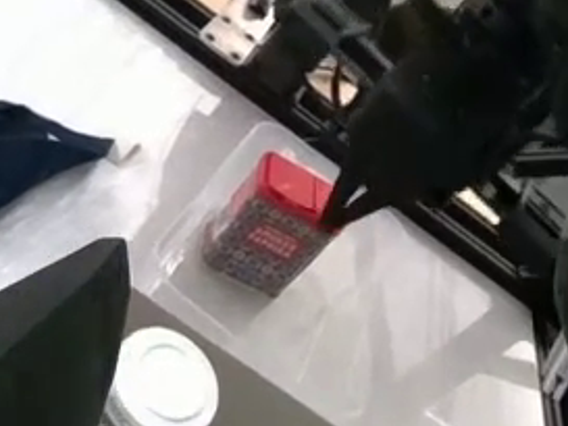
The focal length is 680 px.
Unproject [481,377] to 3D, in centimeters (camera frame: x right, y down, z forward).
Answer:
(16.8, 13.9, 58.6)

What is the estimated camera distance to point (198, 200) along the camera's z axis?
514 mm

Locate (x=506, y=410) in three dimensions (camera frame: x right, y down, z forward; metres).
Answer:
(0.186, 0.164, 0.576)

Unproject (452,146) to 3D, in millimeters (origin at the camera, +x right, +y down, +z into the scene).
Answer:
(71, -28, 283)

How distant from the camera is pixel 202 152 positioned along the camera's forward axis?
555 millimetres

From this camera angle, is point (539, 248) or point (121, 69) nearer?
point (539, 248)

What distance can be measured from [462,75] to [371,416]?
10.69 inches

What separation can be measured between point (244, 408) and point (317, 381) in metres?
0.136

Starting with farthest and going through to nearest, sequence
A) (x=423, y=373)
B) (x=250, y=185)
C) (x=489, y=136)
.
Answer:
1. (x=423, y=373)
2. (x=250, y=185)
3. (x=489, y=136)

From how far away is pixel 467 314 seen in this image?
2.086 feet

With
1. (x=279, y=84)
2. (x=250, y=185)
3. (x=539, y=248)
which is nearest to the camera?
(x=539, y=248)

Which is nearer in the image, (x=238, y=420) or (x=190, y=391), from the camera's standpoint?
(x=190, y=391)

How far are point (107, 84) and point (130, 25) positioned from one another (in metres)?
0.099

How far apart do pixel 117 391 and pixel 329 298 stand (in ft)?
0.985

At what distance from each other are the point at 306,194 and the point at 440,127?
0.569ft

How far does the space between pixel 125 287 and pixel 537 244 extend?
0.847 ft

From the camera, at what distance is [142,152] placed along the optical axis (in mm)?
511

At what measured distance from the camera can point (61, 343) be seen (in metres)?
0.081

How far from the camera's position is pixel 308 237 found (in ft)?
1.482

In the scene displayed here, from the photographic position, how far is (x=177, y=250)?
46.7 centimetres

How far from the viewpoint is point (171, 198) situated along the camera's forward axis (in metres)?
0.498

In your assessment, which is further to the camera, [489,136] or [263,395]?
[263,395]

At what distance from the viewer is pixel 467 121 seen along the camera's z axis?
0.285 meters
